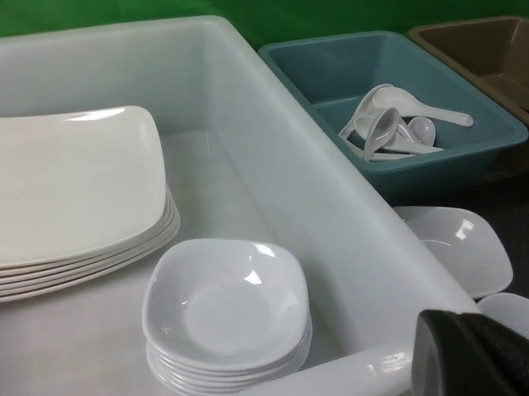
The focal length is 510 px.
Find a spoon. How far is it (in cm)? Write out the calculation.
Pixel: (422, 126)
Edges: (414, 118), (435, 141)
Span in pixels = √((435 - 414)² + (141 - 118)²) = 31 px
Actual span ≈ 4.3 cm
Depth = focal length × actual span / span in pixels = 510 × 4.3 / 31 = 70.7 cm
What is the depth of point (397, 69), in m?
0.75
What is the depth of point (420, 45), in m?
0.75
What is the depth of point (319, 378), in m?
0.28
